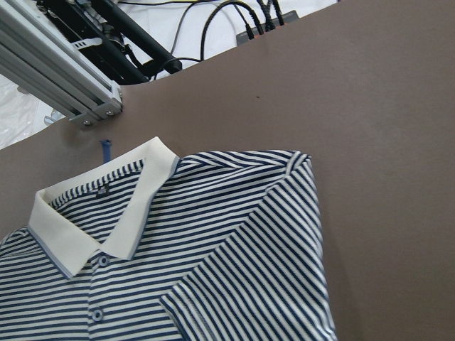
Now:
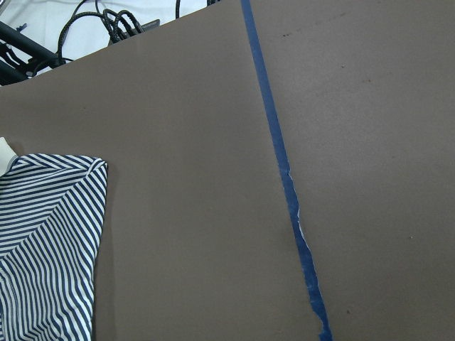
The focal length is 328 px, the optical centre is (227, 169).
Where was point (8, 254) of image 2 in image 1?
[189, 274]
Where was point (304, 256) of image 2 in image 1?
out of view
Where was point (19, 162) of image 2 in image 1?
[186, 162]
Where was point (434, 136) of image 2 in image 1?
out of view
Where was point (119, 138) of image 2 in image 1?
[317, 126]
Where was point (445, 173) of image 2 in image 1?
out of view
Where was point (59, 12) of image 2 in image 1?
[164, 18]
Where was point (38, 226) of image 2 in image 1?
[226, 237]
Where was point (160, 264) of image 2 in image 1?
[432, 280]
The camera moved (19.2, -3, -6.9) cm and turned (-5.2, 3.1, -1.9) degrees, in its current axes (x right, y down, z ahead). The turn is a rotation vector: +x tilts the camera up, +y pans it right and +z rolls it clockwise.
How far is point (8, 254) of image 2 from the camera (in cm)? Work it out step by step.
Same point in image 1: (189, 274)
Lens distortion: small
Corrected for the turn = (189, 274) rotated by (5.2, -3.1, 1.9) degrees = (169, 241)
Disparity in x = 169 - 8 = 161 px
Pixels from centre = 169 - 227 = -58 px
Depth = (focal length · move right - pixels from centre · move ahead) / disparity = (328 · 19.2 - (-58) · (-6.9)) / 161 = (6297.6 - 400.2) / 161 = 5897.4 / 161 = 36.6 cm
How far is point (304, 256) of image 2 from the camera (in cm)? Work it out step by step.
Same point in image 1: out of view, so can't triangulate
Depth ≈ 27.6 cm
